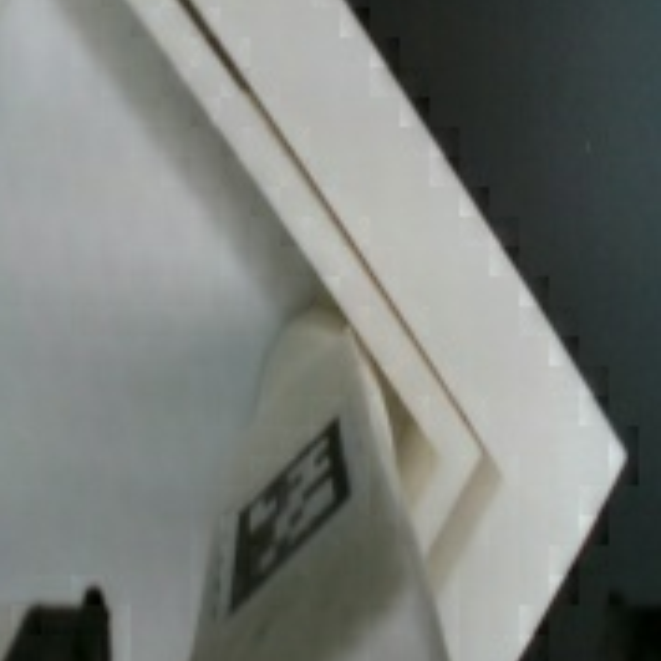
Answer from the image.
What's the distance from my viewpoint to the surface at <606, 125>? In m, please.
It's roughly 0.151 m from the lens.
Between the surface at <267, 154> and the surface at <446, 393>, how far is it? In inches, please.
~1.9 in
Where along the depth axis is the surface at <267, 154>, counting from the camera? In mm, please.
Estimated at 122 mm.
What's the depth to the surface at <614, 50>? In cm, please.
It's about 14.9 cm away.
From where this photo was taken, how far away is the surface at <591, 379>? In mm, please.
Maybe 158 mm.
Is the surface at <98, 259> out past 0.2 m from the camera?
No
